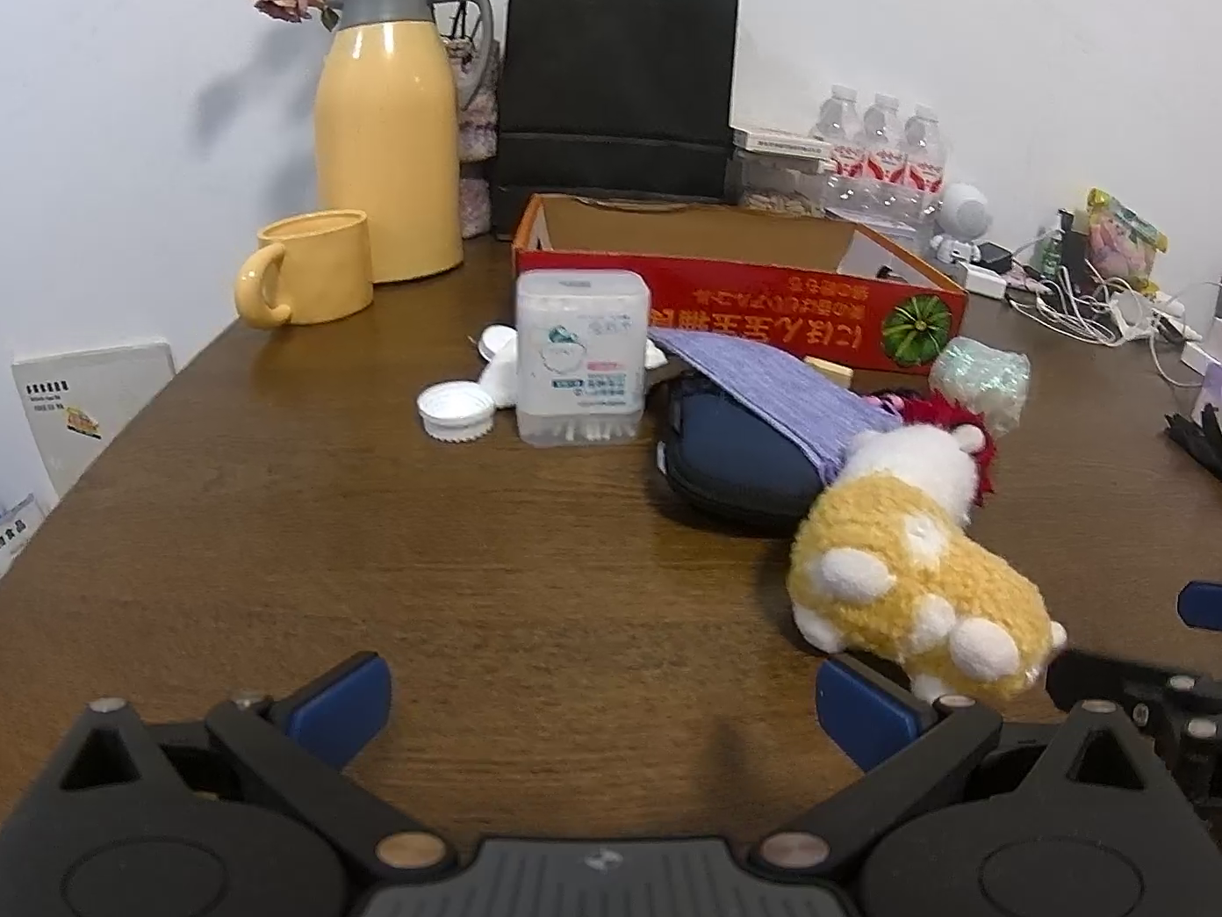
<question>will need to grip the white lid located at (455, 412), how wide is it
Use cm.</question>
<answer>3.9 cm.</answer>
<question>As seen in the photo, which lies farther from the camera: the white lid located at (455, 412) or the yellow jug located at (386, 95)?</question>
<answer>The yellow jug.</answer>
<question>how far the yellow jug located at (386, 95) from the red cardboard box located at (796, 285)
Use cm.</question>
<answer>37.4 cm.</answer>
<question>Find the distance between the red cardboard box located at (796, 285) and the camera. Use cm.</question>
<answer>40.0 cm.</answer>
